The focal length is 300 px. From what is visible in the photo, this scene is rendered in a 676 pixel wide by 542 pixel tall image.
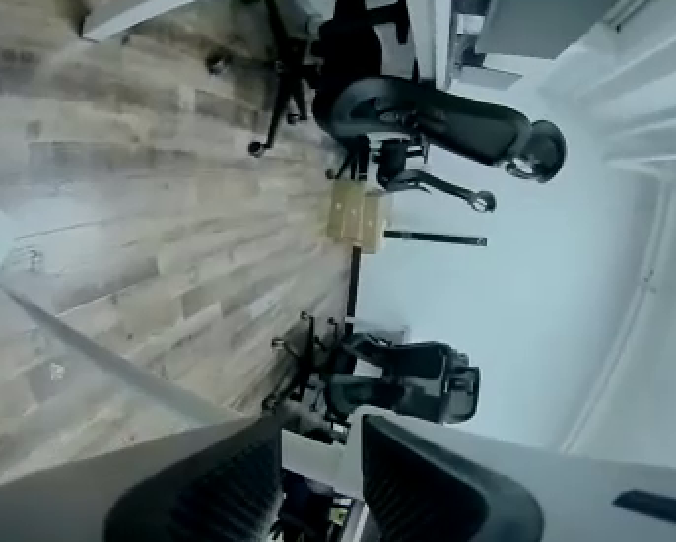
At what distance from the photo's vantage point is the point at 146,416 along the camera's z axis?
2.743 feet

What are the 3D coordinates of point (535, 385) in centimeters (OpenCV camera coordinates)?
(212.3, 123.5, 275.6)

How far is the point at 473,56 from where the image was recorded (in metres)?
1.613

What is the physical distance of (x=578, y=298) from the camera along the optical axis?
2.401 meters

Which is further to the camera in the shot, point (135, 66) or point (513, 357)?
point (513, 357)

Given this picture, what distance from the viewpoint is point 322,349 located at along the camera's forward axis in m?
2.168

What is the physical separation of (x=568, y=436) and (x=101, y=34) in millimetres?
4481

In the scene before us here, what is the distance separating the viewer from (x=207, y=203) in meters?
0.998

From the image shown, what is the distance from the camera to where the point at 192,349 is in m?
1.032

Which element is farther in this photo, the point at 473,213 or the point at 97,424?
the point at 473,213

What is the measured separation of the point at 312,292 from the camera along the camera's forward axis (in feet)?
7.144

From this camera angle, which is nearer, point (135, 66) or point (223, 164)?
point (135, 66)

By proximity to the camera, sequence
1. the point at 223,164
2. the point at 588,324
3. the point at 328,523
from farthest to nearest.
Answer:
the point at 588,324, the point at 328,523, the point at 223,164

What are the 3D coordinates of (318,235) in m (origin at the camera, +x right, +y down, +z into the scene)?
(-0.140, -0.253, 2.096)

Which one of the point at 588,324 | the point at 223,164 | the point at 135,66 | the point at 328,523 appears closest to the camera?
the point at 135,66

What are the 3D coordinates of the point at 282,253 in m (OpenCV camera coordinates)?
(-0.306, -0.099, 1.629)

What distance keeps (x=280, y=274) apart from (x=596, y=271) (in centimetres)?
281.4

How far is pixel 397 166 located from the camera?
1960 mm

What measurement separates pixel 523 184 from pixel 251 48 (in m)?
2.381

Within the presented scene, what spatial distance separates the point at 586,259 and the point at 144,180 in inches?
127.89

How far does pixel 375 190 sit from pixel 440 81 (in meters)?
1.552

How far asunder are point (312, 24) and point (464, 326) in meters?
2.822

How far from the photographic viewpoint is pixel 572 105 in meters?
1.974
